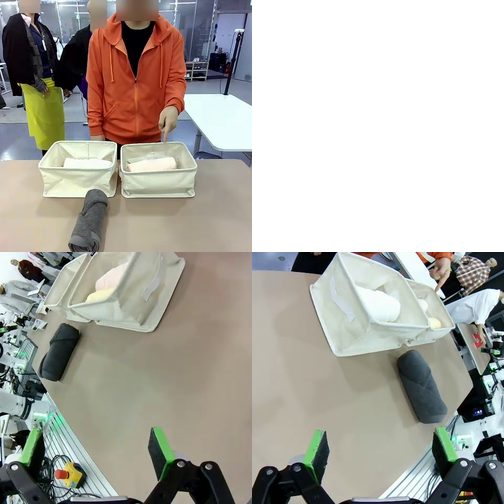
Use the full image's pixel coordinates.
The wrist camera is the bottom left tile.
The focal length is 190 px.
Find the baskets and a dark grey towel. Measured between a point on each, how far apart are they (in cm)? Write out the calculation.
Baskets: pixel (137, 302), depth ≈ 34.8 cm
Dark grey towel: pixel (59, 352), depth ≈ 64.8 cm
Gap across the image ≈ 22.4 cm
Depth gap = 64.8 - 34.8 = 30.0 cm
Distance = √(gap across the image² + depth gap²) = √(22.4² + 30.0²) = 37.4 cm
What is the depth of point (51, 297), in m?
0.78
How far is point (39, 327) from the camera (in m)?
2.06
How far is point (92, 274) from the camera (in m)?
0.54
